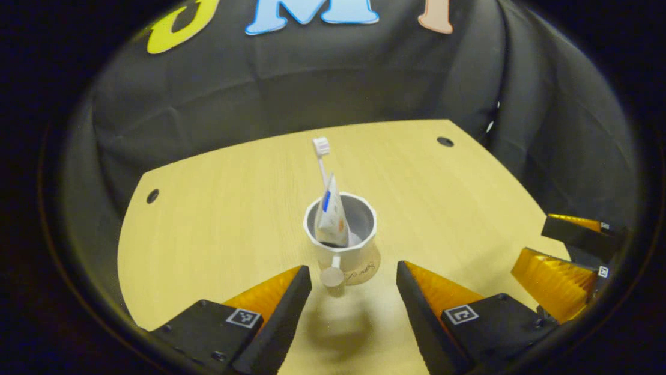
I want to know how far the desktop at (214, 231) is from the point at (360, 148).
35.8 cm

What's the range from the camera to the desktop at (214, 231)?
28.5 cm

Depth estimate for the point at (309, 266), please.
24.4 cm

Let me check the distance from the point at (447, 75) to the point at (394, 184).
47.0 cm

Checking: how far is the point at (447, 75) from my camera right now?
42.4 cm

